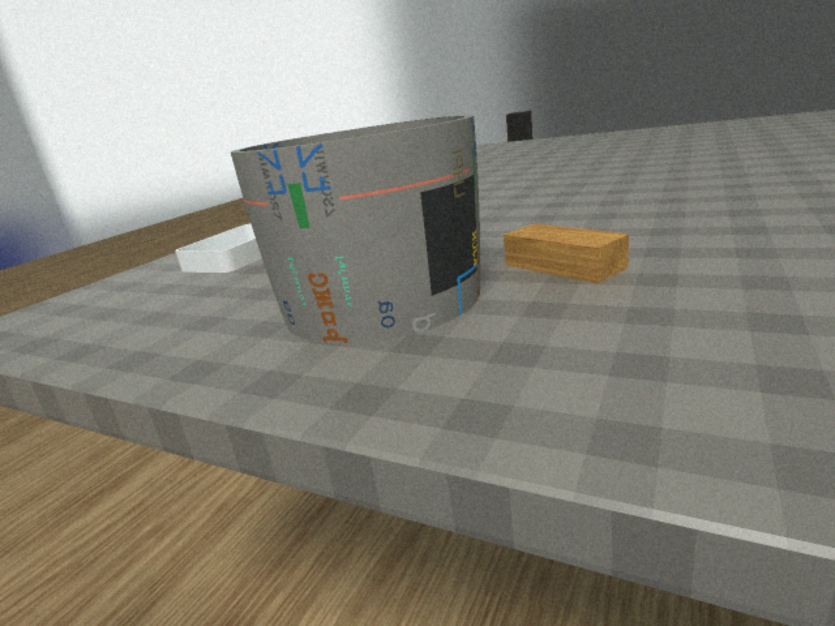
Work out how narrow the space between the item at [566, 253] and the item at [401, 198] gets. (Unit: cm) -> 3
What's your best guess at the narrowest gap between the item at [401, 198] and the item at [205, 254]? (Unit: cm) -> 12
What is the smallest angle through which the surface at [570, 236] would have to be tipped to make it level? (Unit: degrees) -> 1
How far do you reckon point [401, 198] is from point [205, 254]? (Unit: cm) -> 27
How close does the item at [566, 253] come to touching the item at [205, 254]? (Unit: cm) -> 24
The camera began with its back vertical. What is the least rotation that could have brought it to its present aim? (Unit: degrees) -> 22
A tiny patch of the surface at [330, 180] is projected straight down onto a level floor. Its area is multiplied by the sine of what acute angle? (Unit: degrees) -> 2
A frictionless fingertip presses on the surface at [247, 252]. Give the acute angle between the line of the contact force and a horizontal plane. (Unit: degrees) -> 0
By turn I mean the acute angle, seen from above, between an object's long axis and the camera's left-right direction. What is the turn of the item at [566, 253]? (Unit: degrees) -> 52
